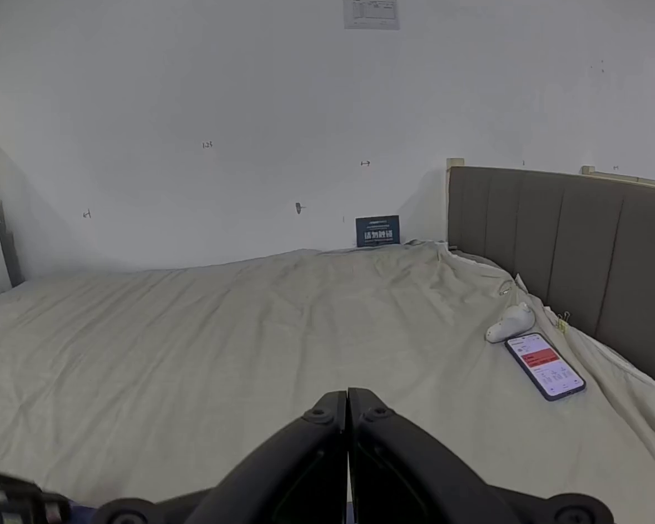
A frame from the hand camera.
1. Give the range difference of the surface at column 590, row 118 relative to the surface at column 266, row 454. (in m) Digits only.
1.050
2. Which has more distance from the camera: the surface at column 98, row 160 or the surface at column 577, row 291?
surface at column 98, row 160
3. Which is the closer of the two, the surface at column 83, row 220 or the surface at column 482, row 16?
surface at column 482, row 16
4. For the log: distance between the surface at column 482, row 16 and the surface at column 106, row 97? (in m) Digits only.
1.651
